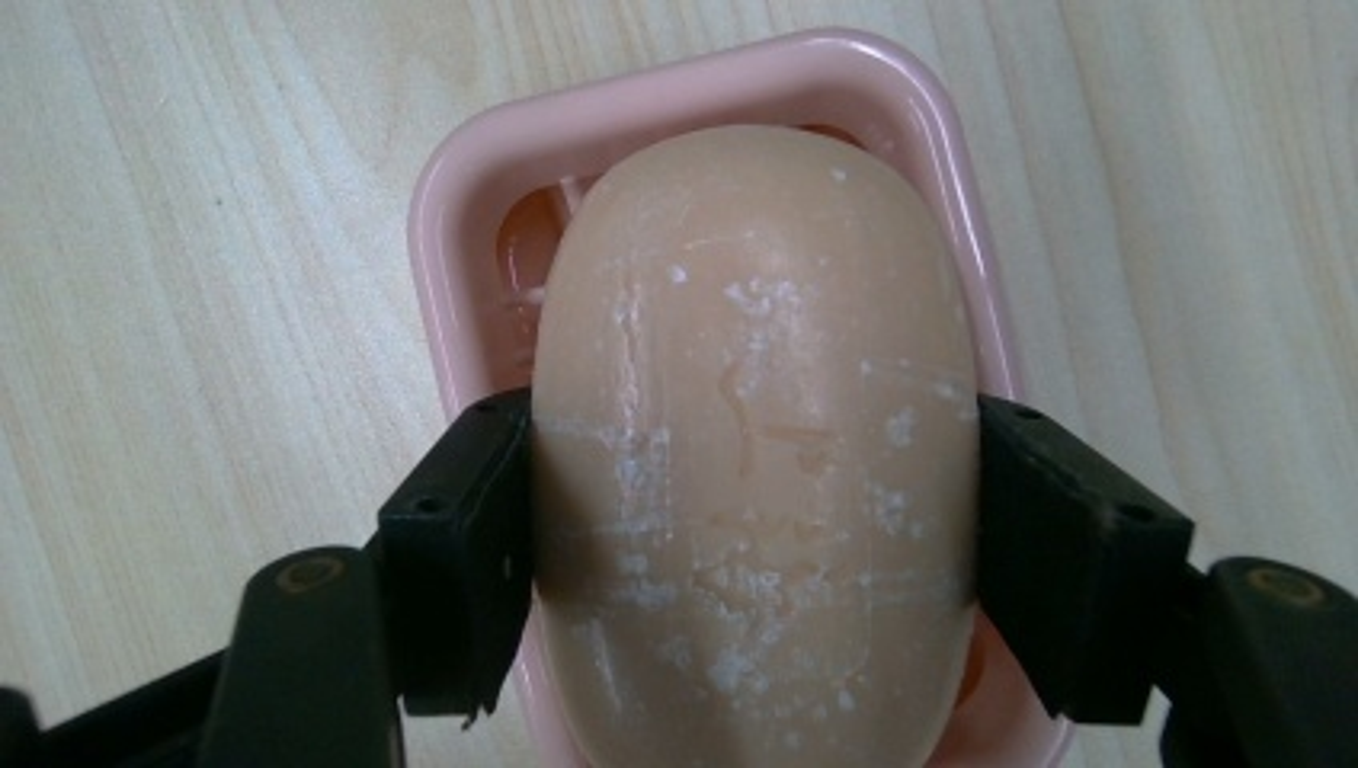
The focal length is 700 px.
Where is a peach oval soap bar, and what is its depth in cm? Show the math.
Position in the image: (757, 379)
Opposite edges: (536, 448), (975, 448)
Size in the image = 975 - 536 = 439 px
Real size: about 4.8 cm
Depth = focal length * real size / size in the image = 700 * 4.8 / 439 = 7.7 cm
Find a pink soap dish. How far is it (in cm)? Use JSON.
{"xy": [827, 81], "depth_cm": 10.4}
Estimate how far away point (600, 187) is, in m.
0.081
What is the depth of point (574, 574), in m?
0.075
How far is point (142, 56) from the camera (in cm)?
13.7
